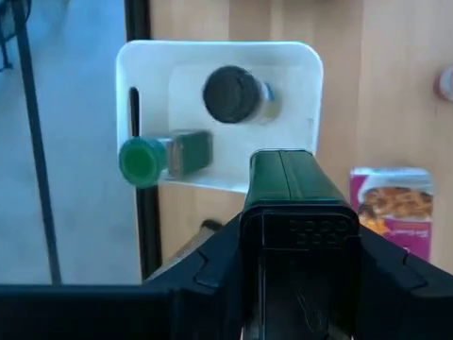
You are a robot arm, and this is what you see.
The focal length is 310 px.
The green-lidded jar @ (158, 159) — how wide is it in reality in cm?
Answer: 3.8
